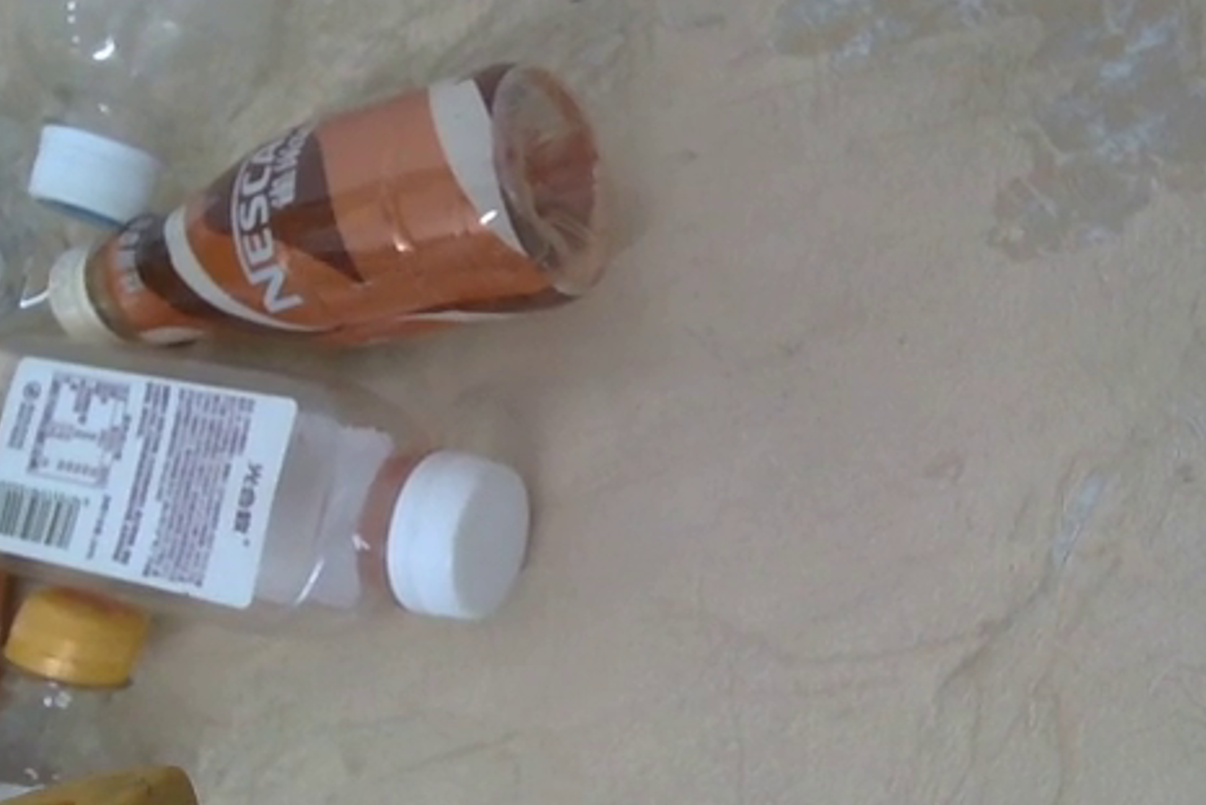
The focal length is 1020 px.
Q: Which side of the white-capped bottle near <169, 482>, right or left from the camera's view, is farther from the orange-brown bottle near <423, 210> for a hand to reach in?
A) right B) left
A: B
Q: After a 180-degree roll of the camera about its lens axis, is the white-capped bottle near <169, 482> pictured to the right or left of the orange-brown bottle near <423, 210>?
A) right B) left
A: A
